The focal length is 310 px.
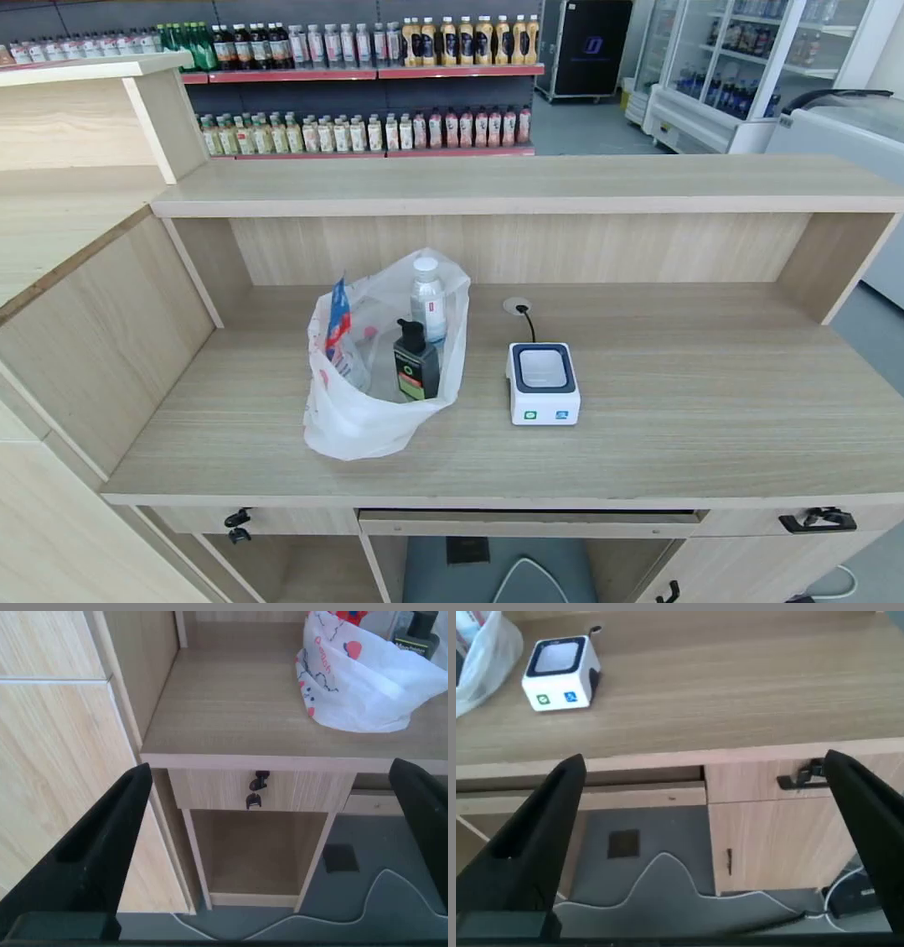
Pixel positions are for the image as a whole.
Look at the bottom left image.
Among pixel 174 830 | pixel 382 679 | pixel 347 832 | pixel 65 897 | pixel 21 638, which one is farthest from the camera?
pixel 347 832

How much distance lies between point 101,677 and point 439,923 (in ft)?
3.633

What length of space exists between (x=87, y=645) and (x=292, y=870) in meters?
0.787

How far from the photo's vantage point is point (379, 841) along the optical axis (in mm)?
1054

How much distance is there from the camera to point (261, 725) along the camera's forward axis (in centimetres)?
46.4

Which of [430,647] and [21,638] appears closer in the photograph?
[21,638]

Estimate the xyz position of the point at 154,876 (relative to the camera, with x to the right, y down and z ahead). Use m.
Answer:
(-0.159, 0.228, 0.709)

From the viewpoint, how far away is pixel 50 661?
34.2 cm

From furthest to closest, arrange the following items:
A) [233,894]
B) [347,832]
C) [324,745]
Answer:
1. [347,832]
2. [233,894]
3. [324,745]

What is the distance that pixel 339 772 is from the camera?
1.480ft

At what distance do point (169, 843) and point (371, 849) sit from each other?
761 mm

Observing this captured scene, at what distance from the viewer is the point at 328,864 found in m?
1.015

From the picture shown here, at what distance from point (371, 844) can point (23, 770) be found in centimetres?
103.7

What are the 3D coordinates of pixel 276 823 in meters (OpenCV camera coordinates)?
(0.176, 0.150, 0.998)

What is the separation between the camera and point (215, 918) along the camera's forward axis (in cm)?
93.0

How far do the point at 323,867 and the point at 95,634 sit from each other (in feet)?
3.124

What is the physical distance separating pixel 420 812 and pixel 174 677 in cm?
51.8

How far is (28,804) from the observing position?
52.9 centimetres

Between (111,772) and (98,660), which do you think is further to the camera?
(111,772)

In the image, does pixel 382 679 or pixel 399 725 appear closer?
pixel 382 679

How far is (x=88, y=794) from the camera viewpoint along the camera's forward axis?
503mm

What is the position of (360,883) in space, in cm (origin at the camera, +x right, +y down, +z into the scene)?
(45.1, 34.8, 97.0)

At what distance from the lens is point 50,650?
332 millimetres
